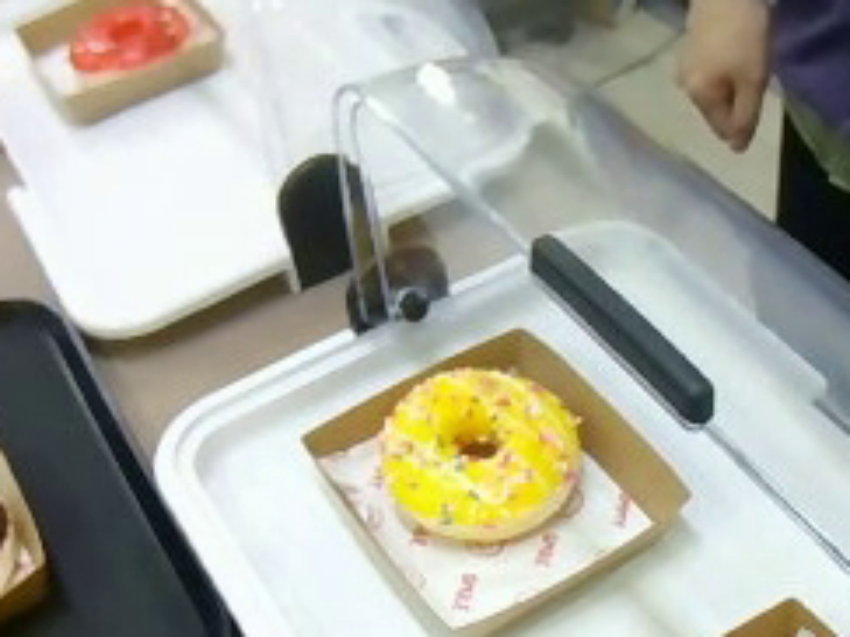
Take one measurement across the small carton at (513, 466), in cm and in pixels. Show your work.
Actual span ≈ 13.1 cm
Endpoints: (375, 552), (610, 407)
Apparent span = sqrt((610 - 375)^2 + (552 - 407)^2) = 276 px
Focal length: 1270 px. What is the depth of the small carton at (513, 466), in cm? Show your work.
Distance from the camera = focal length * actual span / apparent span = 1270 * 13.1 / 276 = 60.3 cm
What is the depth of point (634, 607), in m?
0.556
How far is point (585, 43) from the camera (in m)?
2.529
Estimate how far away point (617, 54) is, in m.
2.498
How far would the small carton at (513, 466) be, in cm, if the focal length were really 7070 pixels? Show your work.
Distance from the camera = focal length * actual span / apparent span = 7070 * 13.1 / 276 = 335.6 cm
